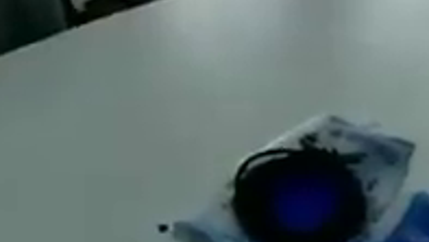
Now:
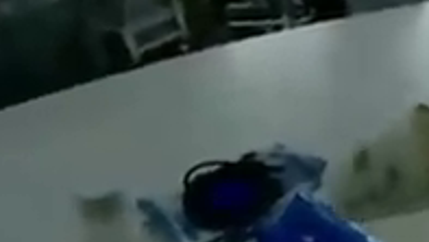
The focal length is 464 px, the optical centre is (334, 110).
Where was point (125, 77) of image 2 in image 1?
[83, 32]
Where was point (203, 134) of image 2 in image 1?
[197, 111]
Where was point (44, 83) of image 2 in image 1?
out of view
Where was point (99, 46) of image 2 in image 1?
out of view
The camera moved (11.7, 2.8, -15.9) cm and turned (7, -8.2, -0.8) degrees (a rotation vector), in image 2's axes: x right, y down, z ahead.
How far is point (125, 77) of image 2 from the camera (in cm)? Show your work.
Match in image 1: (83, 32)
Lens distortion: too large to triangulate
Depth ≈ 97.0 cm
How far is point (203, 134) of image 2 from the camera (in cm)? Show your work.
Match in image 1: (197, 111)
Lens distortion: too large to triangulate
Depth ≈ 69.3 cm
